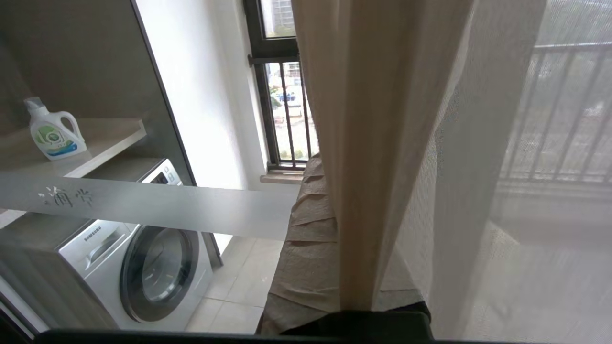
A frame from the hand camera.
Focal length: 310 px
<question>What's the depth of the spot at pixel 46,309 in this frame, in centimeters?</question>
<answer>96.3 centimeters.</answer>
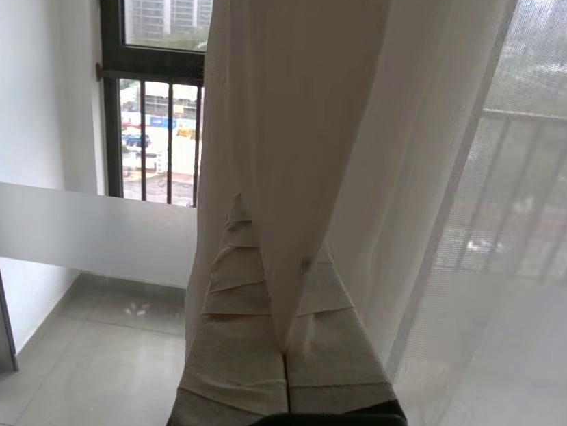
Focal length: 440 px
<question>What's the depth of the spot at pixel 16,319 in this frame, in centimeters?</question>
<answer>158.0 centimeters.</answer>
